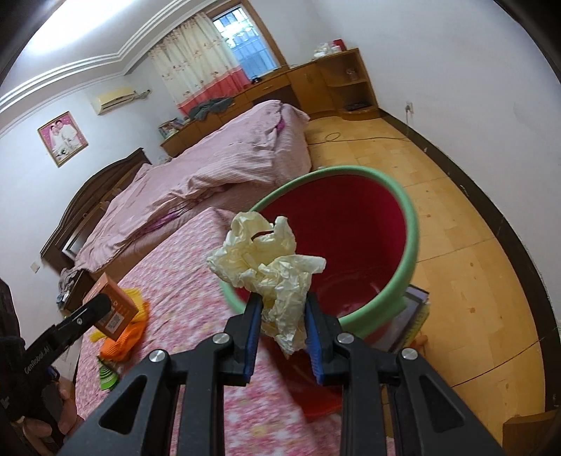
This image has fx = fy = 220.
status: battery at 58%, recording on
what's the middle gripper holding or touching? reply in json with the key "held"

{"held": "a crumpled, whitish piece of plastic or paper"}

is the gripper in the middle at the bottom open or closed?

partly open, around something

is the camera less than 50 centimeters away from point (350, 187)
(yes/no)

yes

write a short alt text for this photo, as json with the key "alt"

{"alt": "a bedroom seen from a gripper camera, with a bed, wooden furniture and a curtained window"}

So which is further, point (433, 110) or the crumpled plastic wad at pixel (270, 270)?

When point (433, 110) and the crumpled plastic wad at pixel (270, 270) are compared by camera distance, the farther is point (433, 110).

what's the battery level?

58%

